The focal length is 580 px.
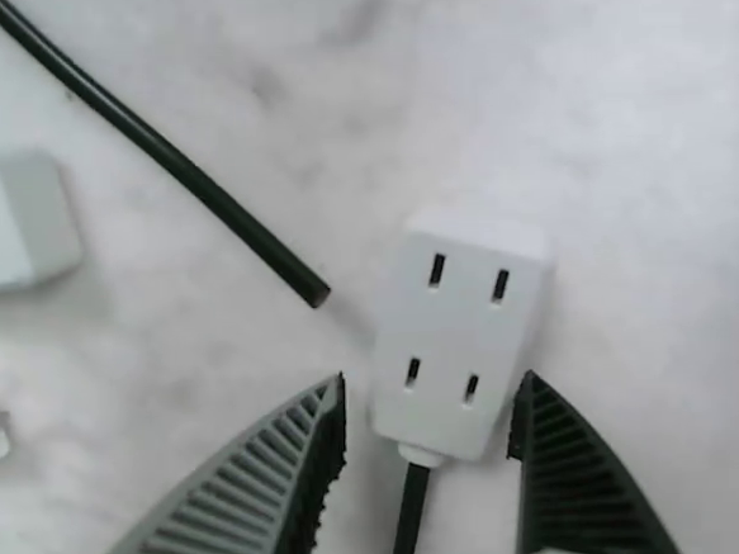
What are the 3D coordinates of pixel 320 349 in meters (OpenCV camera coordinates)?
(-0.011, 0.016, 0.130)

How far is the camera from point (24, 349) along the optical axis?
0.14 meters

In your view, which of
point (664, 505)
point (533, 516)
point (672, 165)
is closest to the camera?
point (533, 516)

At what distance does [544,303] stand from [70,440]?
0.386 feet

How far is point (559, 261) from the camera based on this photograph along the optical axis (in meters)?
0.12

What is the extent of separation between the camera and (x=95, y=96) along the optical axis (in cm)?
11.5

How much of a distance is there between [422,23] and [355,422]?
0.09 metres

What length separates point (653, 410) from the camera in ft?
0.41

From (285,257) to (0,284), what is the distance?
6.0 centimetres

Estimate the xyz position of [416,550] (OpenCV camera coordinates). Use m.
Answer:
(0.012, 0.068, 0.143)

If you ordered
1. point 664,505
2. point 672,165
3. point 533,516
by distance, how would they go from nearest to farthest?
point 533,516 < point 672,165 < point 664,505

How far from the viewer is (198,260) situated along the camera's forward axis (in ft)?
0.42

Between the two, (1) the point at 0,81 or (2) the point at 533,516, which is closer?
(2) the point at 533,516

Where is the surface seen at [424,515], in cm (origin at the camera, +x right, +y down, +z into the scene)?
(1.3, 5.8, 14.0)

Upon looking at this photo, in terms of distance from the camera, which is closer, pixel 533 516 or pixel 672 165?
pixel 533 516

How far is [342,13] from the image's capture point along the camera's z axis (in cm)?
10.8

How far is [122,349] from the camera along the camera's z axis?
0.14 metres

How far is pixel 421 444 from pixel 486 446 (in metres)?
0.01

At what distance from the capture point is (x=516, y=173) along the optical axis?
0.375ft

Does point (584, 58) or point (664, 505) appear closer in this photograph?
point (584, 58)

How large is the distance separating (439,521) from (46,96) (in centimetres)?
12.9

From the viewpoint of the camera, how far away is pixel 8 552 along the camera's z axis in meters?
0.16

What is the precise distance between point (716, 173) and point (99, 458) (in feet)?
0.50
